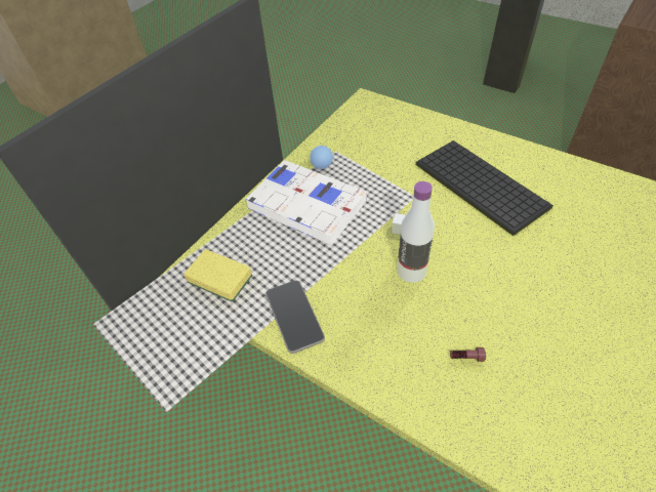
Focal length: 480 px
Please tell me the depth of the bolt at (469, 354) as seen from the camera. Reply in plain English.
Roughly 83.8 centimetres from the viewpoint.
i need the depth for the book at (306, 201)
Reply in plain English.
Close to 108.7 centimetres.
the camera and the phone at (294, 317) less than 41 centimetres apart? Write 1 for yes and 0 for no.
0
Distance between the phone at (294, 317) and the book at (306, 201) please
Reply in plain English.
~29.2 centimetres
